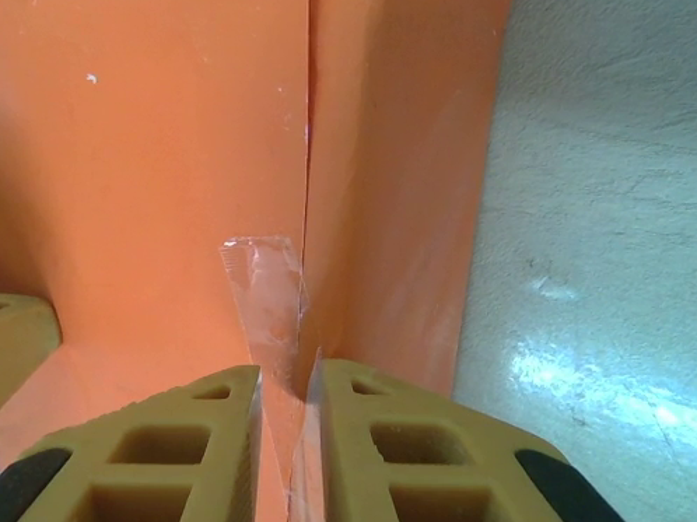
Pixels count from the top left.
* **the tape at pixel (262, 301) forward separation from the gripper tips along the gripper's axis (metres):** 0.010
